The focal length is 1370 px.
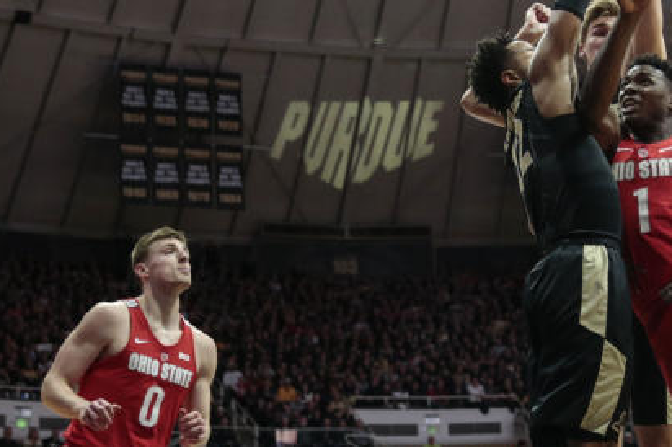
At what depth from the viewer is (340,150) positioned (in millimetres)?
29081

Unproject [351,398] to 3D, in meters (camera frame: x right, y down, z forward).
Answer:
(0.31, 3.49, 27.21)

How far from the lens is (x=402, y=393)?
92.0ft

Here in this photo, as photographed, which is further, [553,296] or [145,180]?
[145,180]

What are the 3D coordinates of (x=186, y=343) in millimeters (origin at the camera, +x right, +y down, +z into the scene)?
(-700, 567, 6532)

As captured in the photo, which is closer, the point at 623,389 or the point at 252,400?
the point at 623,389

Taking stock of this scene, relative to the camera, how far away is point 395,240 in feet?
102

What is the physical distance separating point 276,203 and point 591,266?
25804 mm

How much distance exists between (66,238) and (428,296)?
788 cm

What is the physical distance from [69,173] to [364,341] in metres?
6.93

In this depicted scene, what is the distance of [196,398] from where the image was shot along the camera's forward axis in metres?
6.65

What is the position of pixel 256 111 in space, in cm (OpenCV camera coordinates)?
(-157, -224, 2797)

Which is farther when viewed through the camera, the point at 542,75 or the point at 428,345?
the point at 428,345

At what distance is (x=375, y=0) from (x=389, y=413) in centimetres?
818

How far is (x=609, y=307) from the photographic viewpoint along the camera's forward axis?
447 centimetres

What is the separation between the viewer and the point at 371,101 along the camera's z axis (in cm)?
2844

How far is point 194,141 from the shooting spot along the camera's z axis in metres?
26.2

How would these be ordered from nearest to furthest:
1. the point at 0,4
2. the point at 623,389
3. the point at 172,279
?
1. the point at 623,389
2. the point at 172,279
3. the point at 0,4

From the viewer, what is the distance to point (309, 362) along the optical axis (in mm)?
27885

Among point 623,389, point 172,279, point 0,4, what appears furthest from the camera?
point 0,4

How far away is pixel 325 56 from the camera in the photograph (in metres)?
27.4

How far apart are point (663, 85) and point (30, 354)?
21242 millimetres

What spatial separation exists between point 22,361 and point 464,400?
886cm
